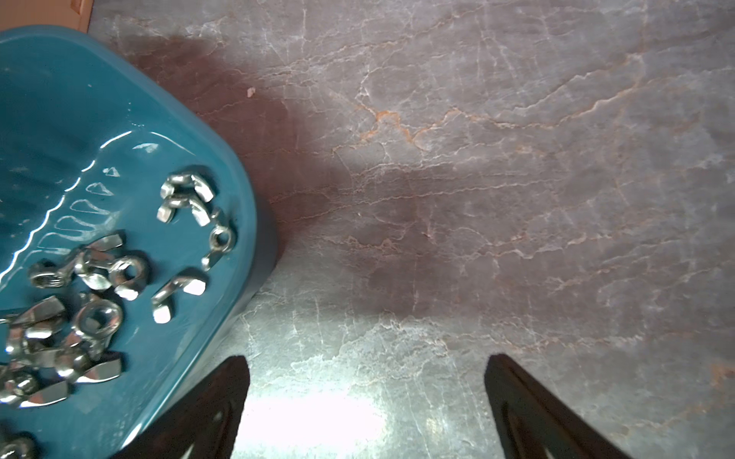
- Based on this wrist cam shot, is the shiny wing nut at <128, 287> left of where the TCP is now? Write 1 for yes and 0 for no.
- 1
- Approach-axis distance from fingertips to the shiny wing nut at <128, 287>, please. Report lengths in cm.
- 6.4 centimeters
